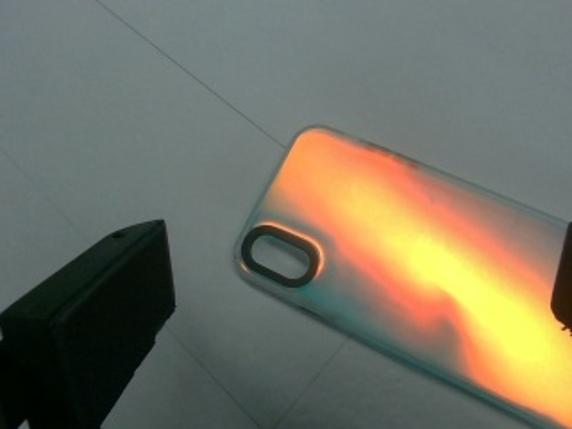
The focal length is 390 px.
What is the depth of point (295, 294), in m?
0.16
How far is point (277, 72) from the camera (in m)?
0.20
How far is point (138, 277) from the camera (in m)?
0.08
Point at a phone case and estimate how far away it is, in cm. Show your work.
Position in the image: (429, 254)
Opposite edges: (268, 186), (562, 330)
Apparent size = √((562 − 268)² + (330 − 186)²) = 327 px
True size ≈ 13.4 cm
Depth = focal length × true size ÷ apparent size = 390 × 13.4 ÷ 327 = 16.0 cm
